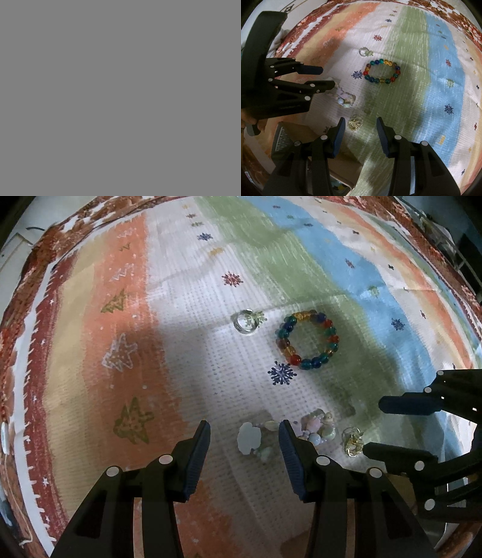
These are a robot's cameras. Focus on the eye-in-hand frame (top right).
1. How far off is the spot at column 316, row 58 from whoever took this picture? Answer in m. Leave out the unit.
0.213
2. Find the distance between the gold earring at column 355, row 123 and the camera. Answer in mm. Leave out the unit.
148
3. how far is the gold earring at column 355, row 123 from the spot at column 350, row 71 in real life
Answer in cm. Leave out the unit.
10.1
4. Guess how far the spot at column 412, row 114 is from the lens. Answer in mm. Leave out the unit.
132
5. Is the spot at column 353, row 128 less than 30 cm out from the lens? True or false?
True.
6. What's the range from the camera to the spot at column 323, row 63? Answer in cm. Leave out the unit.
20.1
